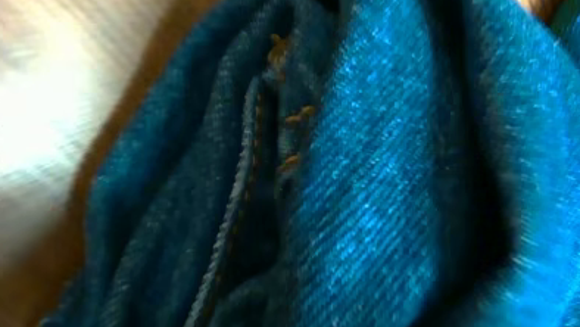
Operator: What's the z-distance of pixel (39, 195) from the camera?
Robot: 9.9 cm
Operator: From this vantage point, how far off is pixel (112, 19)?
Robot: 10.3 cm
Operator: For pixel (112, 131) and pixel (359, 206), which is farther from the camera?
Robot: pixel (112, 131)
